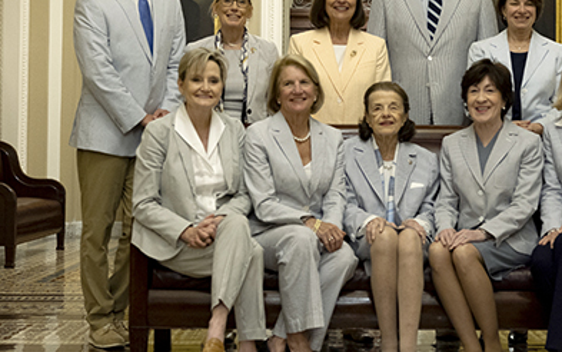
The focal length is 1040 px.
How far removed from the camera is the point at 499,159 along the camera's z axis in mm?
3891

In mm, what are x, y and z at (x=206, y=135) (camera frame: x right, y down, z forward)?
(-286, -159, 4078)

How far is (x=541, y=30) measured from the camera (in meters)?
10.4

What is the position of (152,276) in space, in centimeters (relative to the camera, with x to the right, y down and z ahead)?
(-48, 38, 400)

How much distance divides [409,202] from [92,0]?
1.55m

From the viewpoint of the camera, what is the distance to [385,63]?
4.49m

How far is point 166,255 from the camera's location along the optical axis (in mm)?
3931

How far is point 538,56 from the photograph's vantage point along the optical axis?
4.30 m

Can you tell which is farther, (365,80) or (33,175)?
(33,175)

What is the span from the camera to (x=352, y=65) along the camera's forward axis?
4.49m

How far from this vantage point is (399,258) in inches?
147

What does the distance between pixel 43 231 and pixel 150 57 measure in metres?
4.36

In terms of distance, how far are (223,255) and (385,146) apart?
75cm

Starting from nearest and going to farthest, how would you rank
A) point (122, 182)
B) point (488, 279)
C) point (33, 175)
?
point (488, 279) → point (122, 182) → point (33, 175)

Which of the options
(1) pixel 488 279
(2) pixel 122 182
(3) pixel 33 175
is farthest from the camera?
(3) pixel 33 175

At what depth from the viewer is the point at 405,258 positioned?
3.71 meters

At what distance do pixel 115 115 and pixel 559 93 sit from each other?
5.87ft

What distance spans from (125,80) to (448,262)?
1.56 meters

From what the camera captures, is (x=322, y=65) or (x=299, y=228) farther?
(x=322, y=65)

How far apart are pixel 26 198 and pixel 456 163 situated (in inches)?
219

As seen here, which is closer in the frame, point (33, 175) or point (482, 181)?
point (482, 181)

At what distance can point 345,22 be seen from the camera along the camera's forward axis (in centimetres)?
451

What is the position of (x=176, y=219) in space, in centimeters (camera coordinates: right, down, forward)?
(-38, 16, 392)
